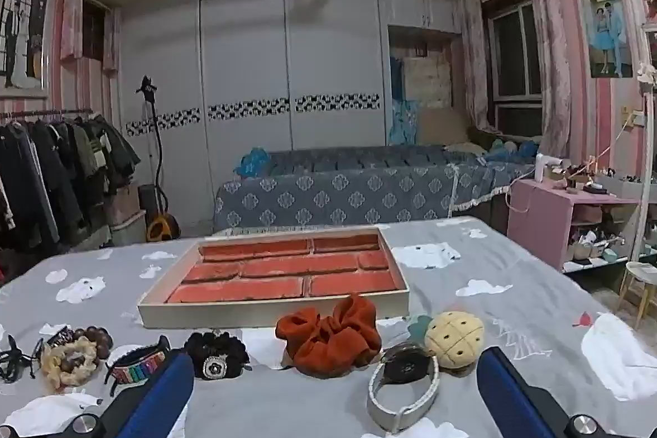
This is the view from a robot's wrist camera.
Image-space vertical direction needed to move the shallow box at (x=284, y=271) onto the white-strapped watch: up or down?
down
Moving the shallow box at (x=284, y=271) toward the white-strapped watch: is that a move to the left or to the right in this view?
right
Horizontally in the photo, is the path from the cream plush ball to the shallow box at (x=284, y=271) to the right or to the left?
left
